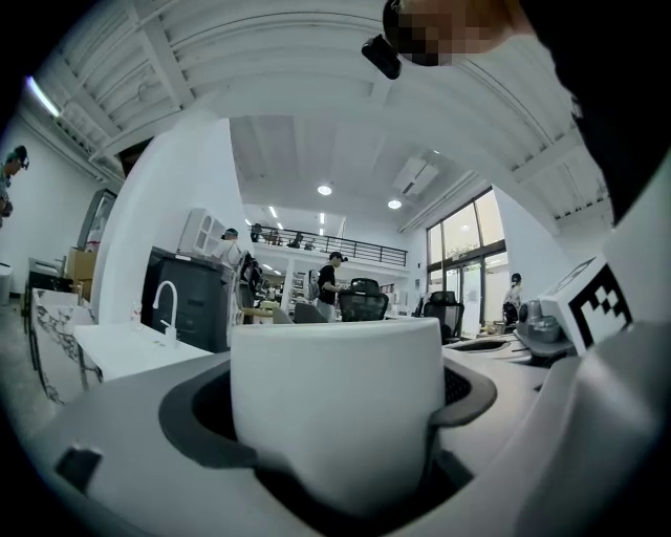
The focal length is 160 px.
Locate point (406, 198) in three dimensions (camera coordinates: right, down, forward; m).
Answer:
(2.801, -2.900, 5.806)

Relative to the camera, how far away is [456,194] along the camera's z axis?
399.4cm

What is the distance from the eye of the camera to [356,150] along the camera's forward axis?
14.354ft

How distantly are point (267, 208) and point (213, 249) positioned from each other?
17.147 ft

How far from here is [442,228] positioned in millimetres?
5152

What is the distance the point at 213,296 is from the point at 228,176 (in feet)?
9.416

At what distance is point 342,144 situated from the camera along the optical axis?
13.888ft

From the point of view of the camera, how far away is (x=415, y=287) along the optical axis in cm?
591.8

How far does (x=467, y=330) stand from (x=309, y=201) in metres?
7.248

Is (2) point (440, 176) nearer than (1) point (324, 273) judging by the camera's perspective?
No

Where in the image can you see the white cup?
(337,410)

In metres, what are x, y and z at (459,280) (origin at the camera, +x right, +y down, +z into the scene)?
(3.745, 0.323, 4.129)

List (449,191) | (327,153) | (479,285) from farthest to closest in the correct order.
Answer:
(327,153) → (449,191) → (479,285)

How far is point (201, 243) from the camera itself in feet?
6.542

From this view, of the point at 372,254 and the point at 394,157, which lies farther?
the point at 372,254

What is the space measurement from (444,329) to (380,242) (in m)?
5.482

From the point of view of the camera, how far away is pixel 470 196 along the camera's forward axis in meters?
3.752

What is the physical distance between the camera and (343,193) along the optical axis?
6353 mm
